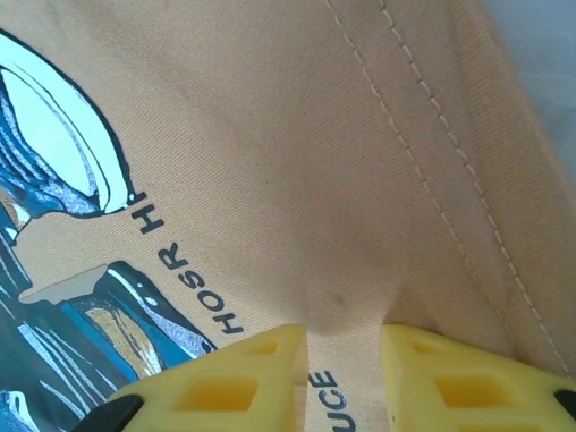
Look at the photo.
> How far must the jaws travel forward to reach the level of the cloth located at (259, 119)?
0.8 centimetres
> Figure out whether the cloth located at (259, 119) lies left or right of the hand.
left
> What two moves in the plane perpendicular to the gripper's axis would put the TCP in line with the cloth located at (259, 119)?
left 1.6 centimetres / up 4.7 centimetres
